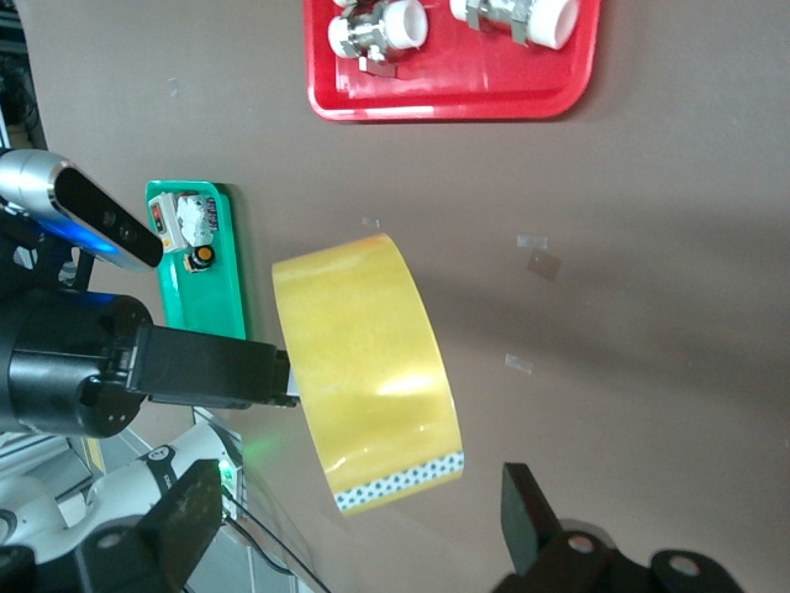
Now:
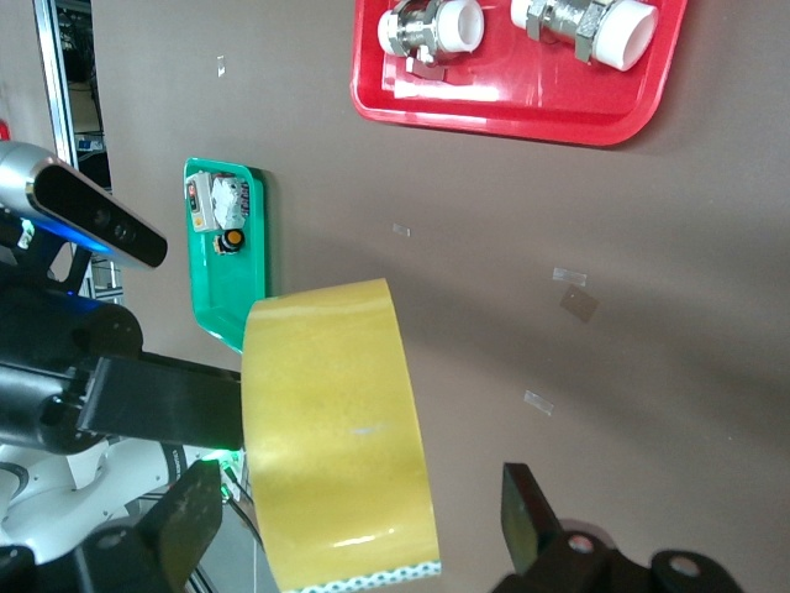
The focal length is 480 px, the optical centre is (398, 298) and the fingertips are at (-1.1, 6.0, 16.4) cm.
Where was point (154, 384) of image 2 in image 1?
[190, 346]
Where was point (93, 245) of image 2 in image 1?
[100, 245]
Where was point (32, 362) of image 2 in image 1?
[67, 348]
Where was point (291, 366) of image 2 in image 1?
[322, 314]
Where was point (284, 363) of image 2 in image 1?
[315, 312]
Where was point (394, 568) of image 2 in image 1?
[425, 463]
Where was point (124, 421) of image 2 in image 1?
[168, 380]
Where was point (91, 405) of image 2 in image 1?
[137, 368]
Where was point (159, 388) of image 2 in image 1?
[195, 350]
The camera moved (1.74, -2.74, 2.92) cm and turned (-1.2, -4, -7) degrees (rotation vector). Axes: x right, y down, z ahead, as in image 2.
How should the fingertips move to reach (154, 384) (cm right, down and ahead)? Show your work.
In image 1: (190, 346)
Lens distortion: small
With the camera's turn undone = (190, 346) rotated by (1.2, 4, 7) degrees = (225, 312)
Disparity in y = 312 − 384 = -72 px
Pixels from centre = 312 − 298 = 14 px
Depth = (focal length × move down − pixels from centre × move ahead) ÷ disparity = (480 × (-2.74) − 14 × 2.92) ÷ (-72) = (-1315.2 − 40.88) ÷ (-72) = -1356.08 ÷ (-72) = 18.8 cm
Right of the camera = (x − centre x) × depth ÷ focal length = (154 − 398) × 18.8 ÷ 480 = -9.6 cm
Down from the camera = (y − centre y) × depth ÷ focal length = (384 − 298) × 18.8 ÷ 480 = 3.4 cm
Offset = (right, down, depth) − fingertips = (-9.6, 3.4, 18.8) − (-1.1, 6.0, 16.4) = (-8.5, -2.6, 2.4) cm
Would the fingertips close on that exact spot? no
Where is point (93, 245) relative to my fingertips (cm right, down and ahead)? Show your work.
In image 1: (100, 245)
Lens distortion: small
With the camera's turn undone = (100, 245) rotated by (1.2, 4, 7) degrees = (152, 204)
Disparity in x = 152 − 93 = 59 px
Pixels from centre = 152 − 398 = -246 px
Depth = (focal length × move right − pixels from centre × move ahead) ÷ disparity = (480 × 1.74 − (-246) × 2.92) ÷ 59 = (835.2 − (-718.32)) ÷ 59 = 1553.52 ÷ 59 = 26.3 cm
Right of the camera ≈ -16.9 cm
Down from the camera ≈ -3.0 cm
Offset = (right, down, depth) − fingertips = (-16.9, -3.0, 26.3) − (-1.1, 6.0, 16.4) = (-15.8, -9.0, 9.9) cm
Would the fingertips close on that exact spot? no
